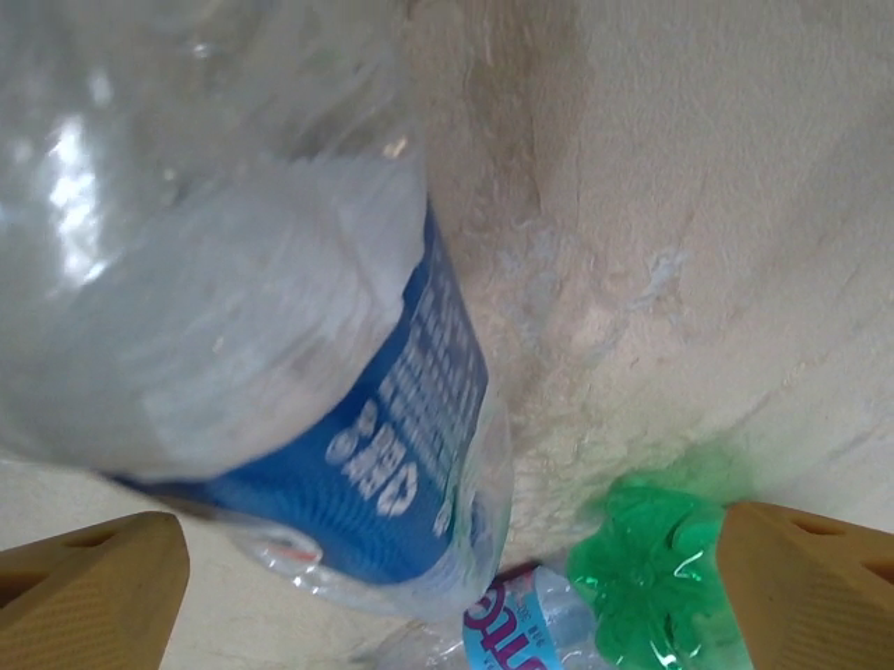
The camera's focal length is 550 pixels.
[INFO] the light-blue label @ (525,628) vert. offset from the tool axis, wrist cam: down by 12.7cm
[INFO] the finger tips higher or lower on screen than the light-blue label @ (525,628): higher
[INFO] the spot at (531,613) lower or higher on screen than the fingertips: lower
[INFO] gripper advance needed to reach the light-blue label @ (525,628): 7.1cm
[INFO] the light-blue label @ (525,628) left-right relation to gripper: right
